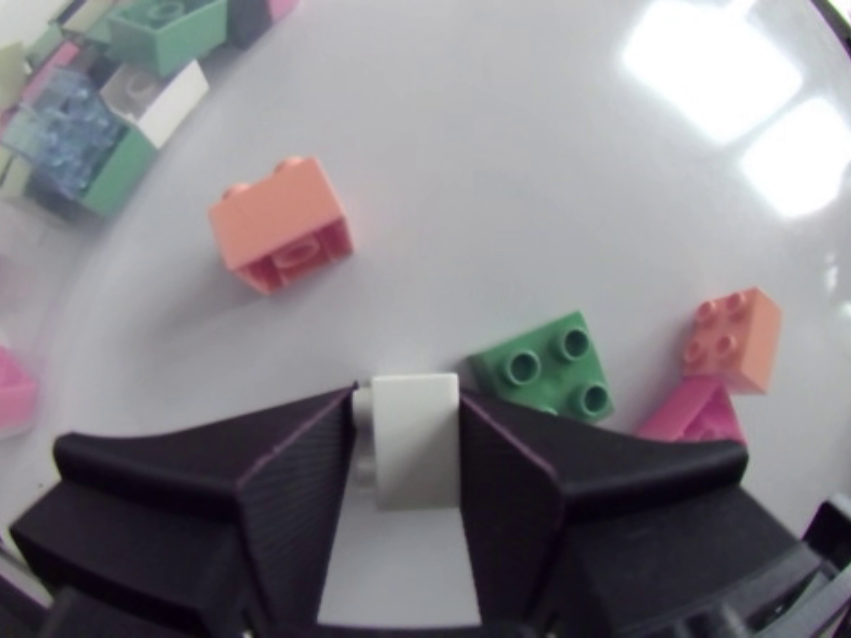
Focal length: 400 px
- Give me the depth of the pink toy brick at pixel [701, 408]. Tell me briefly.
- 0.094 m.
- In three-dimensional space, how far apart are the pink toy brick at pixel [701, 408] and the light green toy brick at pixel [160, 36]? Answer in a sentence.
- I get 0.202 m.
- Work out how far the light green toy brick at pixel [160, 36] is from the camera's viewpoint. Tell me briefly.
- 0.089 m, roughly.
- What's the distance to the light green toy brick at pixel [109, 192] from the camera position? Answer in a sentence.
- The depth is 0.109 m.
